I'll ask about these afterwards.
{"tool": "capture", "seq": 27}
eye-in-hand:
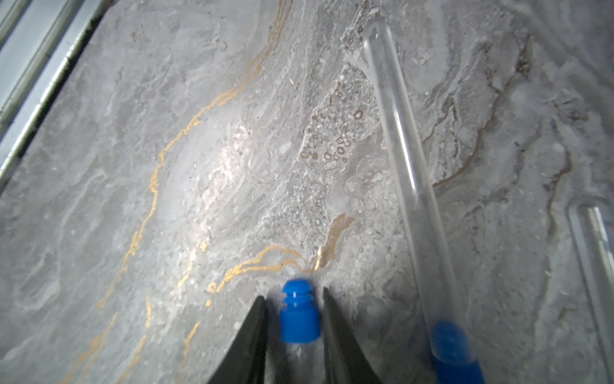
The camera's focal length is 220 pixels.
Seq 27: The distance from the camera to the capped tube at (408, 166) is 105 mm.
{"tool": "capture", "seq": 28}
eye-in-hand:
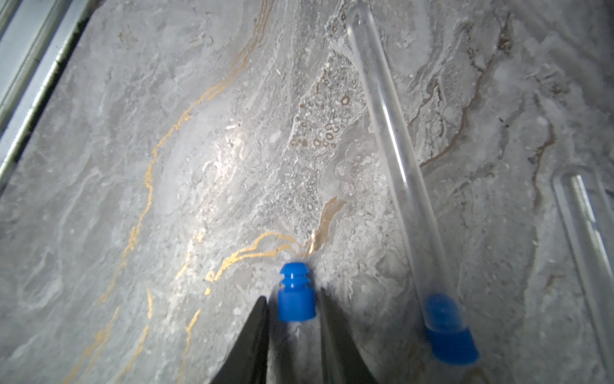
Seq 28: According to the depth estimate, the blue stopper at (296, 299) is 90 mm from the camera.
